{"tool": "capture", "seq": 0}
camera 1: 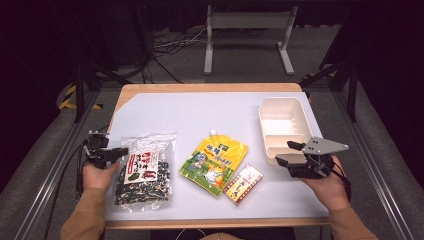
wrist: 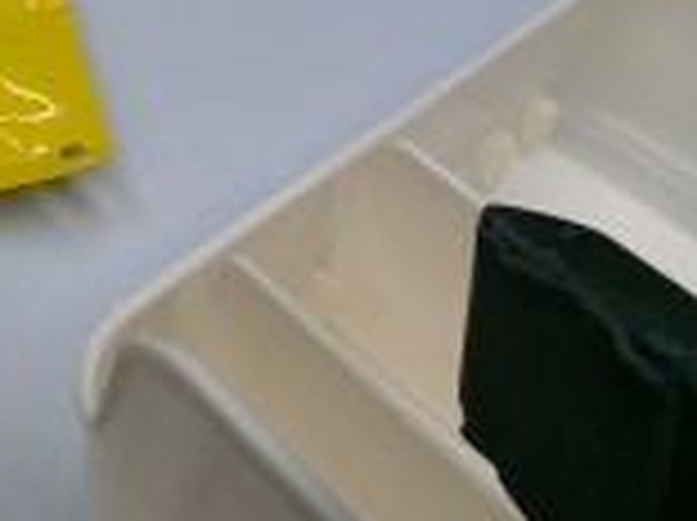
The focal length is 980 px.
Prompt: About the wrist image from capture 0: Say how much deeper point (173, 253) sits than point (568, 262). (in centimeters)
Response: about 15.4 cm

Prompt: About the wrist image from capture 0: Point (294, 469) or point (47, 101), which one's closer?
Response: point (294, 469)

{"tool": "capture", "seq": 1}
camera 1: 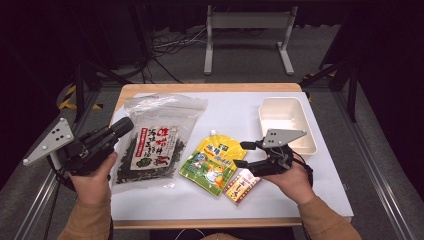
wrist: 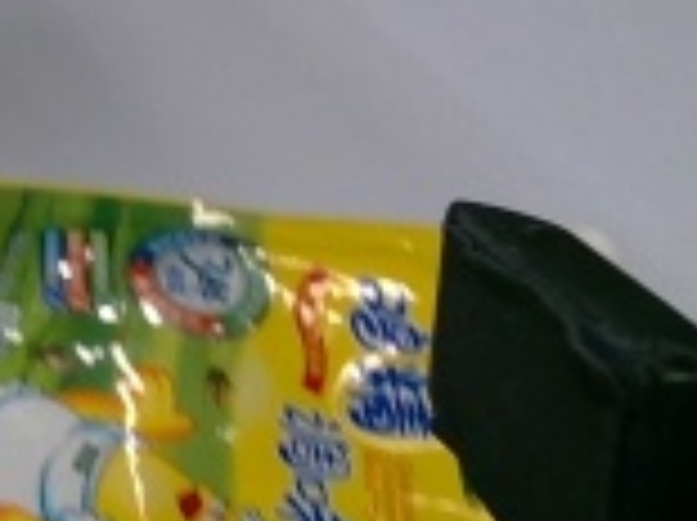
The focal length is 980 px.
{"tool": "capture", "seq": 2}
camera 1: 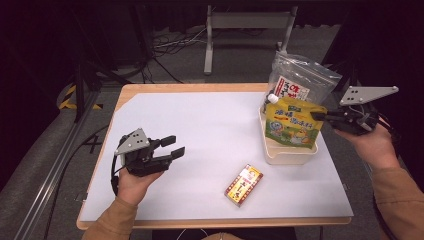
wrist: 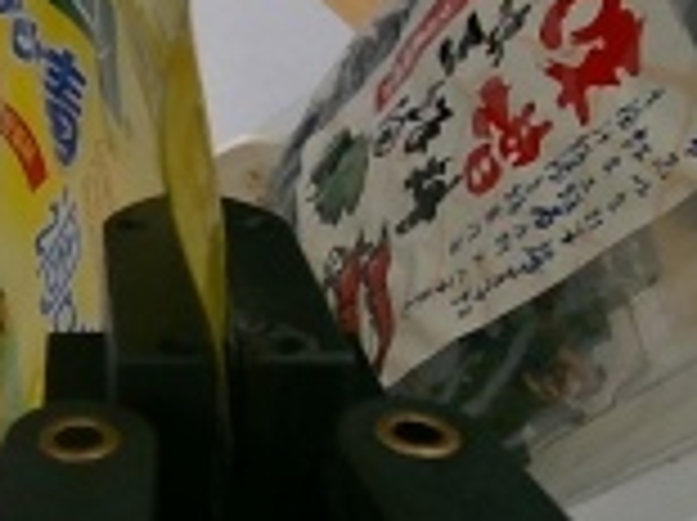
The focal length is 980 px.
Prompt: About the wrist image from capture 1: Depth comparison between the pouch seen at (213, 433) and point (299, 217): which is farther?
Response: point (299, 217)

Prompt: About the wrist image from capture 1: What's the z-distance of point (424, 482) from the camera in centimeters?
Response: about 25.8 cm

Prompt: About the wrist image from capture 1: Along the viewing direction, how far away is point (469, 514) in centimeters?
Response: about 25.4 cm

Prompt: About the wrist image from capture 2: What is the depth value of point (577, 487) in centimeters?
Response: about 19.6 cm

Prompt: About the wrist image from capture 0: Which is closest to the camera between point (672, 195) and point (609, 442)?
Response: point (609, 442)

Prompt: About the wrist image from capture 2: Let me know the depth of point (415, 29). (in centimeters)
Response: about 27.1 cm

